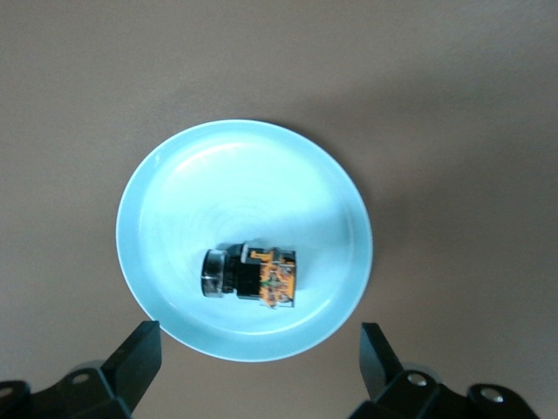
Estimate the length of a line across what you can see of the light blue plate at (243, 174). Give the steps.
True size ~ 18.4 cm
Edges: (154, 150), (334, 331)
Size in pixels = sqrt((334 - 154)**2 + (331 - 150)**2) = 255 px
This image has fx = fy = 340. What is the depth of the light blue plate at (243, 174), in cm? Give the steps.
Depth = focal length * true size / size in pixels = 340 * 18.4 / 255 = 24.5 cm
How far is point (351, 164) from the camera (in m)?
0.24
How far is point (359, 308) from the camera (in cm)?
27.0
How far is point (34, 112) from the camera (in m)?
0.25
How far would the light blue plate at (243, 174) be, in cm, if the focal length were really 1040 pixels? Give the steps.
Depth = focal length * true size / size in pixels = 1040 * 18.4 / 255 = 75.0 cm
